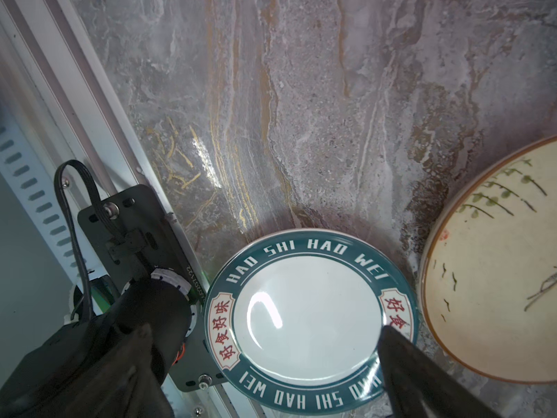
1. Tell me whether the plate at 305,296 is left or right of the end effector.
Right
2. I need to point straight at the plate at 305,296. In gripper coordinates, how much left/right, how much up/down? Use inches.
Right by 1.5 inches / down by 3.0 inches
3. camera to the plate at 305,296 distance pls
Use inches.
8.3 inches
